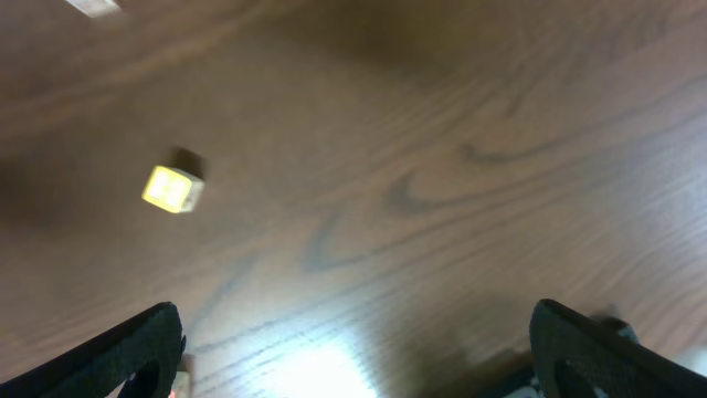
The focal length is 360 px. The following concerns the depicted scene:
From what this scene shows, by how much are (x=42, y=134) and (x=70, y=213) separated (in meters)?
0.074

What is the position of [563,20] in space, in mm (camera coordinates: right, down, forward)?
(196, -162, 325)

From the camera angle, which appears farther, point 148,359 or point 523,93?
point 523,93

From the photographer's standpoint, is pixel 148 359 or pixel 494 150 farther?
pixel 494 150

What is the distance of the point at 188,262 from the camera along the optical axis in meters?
0.318

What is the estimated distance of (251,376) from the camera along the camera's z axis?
0.321 metres

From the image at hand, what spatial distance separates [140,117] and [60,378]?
1.005 feet

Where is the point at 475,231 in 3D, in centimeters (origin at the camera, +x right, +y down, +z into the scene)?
(11.4, 3.1, 32.5)

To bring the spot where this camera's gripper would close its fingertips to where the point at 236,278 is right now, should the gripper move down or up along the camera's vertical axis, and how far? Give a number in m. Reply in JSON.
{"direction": "down", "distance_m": 0.037}

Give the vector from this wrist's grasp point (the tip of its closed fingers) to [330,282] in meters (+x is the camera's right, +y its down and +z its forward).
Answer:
(-0.017, 0.041, 0.227)

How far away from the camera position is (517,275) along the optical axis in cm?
32.6

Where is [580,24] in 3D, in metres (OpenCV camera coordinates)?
(0.212, -0.158, 0.326)

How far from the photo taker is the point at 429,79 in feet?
1.056

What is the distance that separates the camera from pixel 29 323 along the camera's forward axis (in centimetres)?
31.5

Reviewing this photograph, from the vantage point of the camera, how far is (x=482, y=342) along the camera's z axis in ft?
1.070

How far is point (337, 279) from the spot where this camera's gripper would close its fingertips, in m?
0.231

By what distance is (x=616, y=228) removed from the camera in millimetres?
329

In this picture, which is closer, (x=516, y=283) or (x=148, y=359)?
(x=148, y=359)

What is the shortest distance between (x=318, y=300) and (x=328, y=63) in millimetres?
212

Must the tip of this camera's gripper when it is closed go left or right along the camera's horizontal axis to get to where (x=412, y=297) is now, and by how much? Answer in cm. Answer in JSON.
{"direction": "right", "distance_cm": 5.7}

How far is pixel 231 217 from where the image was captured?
1.046 ft

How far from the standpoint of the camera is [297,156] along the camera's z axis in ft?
1.049

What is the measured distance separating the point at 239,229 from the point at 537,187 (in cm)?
27.3

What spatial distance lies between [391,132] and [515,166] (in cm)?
11.7

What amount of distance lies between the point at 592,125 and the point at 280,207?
0.970 ft
